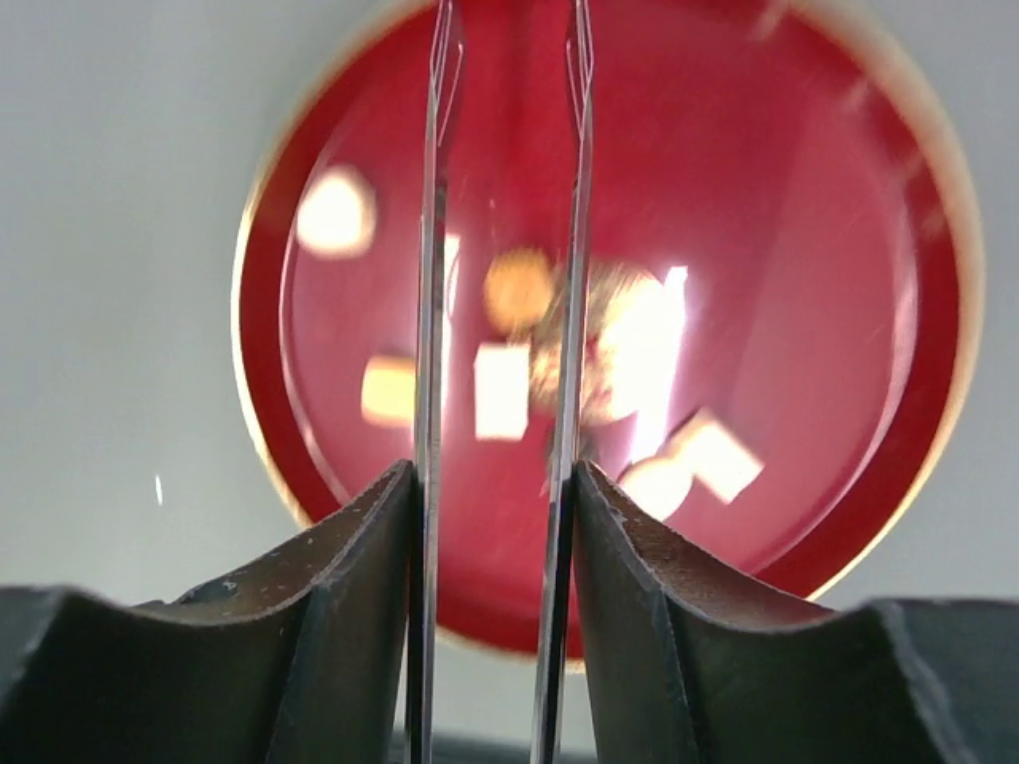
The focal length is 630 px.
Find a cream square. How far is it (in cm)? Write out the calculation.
Location: (500, 390)
Opposite edges: (475, 392), (527, 392)
Span in the image = 527 - 475 = 52 px
Actual span ~ 2.3 cm
Depth = focal length * actual span / span in the image = 630 * 2.3 / 52 = 27.9 cm
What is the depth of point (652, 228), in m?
0.266
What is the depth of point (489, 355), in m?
0.268
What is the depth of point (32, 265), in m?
0.286
